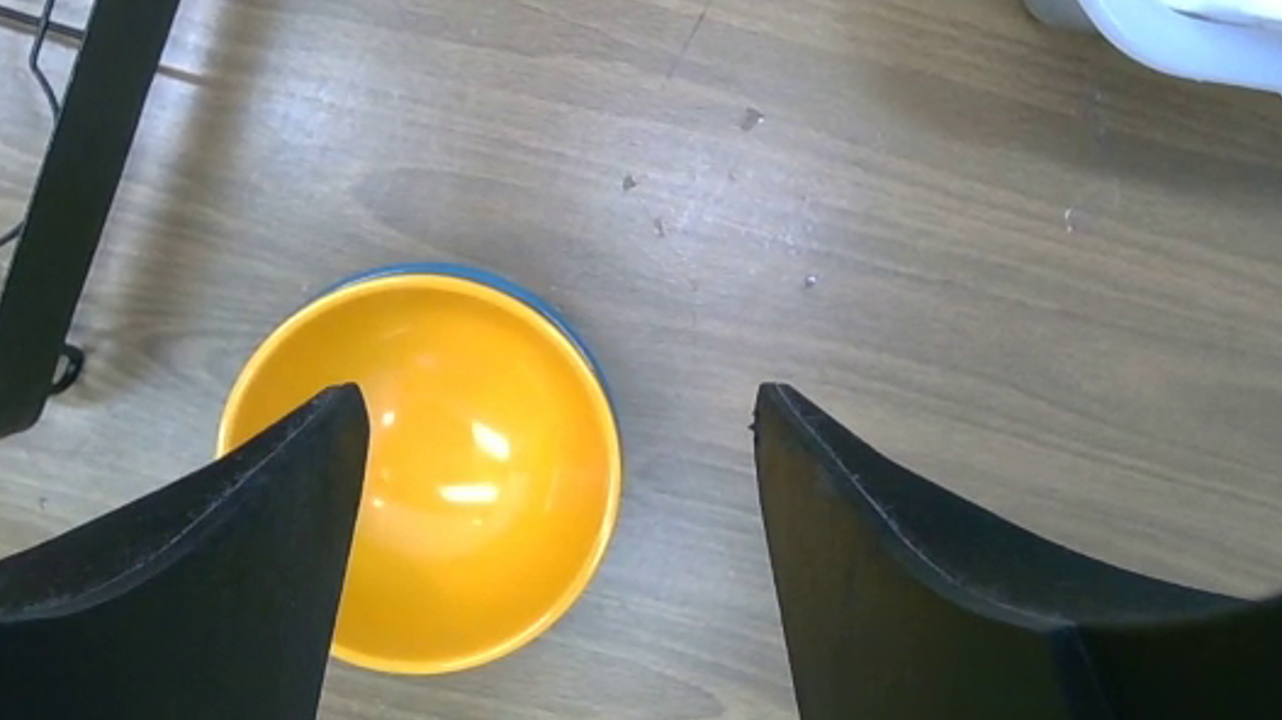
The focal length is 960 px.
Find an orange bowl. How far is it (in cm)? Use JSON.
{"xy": [495, 460], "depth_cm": 30.5}
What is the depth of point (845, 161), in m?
0.33
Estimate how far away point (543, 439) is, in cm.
29.8
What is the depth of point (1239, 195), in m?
0.34
